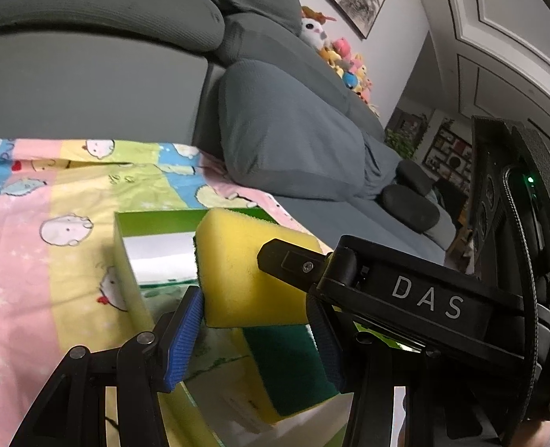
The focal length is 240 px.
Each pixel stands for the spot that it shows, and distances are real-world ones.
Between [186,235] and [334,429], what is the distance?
268mm

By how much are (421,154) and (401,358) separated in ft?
15.481

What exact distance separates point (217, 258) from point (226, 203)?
386 millimetres

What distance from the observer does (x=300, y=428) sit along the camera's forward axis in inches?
6.30

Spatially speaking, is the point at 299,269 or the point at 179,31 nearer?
the point at 299,269

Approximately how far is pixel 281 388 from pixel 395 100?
225.2cm

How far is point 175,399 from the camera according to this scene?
0.392 feet

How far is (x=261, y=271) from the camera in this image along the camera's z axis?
11.8 cm

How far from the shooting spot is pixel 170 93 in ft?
1.656

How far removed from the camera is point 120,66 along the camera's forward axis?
382 millimetres

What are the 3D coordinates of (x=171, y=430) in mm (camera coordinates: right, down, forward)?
(-73, 155, 121)

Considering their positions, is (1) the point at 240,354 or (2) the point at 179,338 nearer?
(2) the point at 179,338

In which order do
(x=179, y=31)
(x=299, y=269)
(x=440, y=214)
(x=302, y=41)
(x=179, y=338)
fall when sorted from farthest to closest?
(x=440, y=214) → (x=302, y=41) → (x=179, y=31) → (x=299, y=269) → (x=179, y=338)

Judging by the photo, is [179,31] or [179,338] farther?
[179,31]

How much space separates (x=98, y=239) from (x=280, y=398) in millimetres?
273

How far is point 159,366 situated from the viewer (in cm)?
5.9

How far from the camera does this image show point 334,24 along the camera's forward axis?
0.918m

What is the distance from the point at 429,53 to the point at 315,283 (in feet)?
11.676

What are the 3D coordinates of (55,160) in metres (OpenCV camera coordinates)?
(-0.447, -0.135, 0.340)

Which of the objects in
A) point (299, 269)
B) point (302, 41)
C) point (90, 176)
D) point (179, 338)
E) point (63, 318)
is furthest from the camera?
point (302, 41)

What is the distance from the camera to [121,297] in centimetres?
20.3

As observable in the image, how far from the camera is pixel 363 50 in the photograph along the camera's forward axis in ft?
3.806

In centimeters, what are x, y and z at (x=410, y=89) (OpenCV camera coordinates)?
(240.3, -232.2, 332.2)
